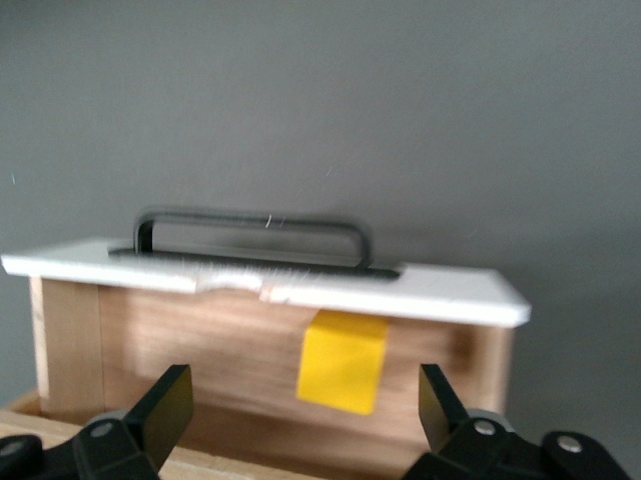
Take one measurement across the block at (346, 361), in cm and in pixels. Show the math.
Physical size ≈ 5.1 cm
Opposite edges: (300, 354), (382, 368)
Size in pixels = √((382 − 300)² + (368 − 354)²) = 83 px
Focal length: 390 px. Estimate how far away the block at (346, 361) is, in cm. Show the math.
Distance from the camera = focal length × physical size ÷ size in pixels = 390 × 5.1 ÷ 83 = 24.0 cm
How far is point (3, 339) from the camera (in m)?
0.494
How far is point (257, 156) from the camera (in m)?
0.395
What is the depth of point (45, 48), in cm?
41.6
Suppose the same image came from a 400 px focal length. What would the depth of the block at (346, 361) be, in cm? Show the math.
Distance from the camera = focal length × physical size ÷ size in pixels = 400 × 5.1 ÷ 83 = 24.6 cm
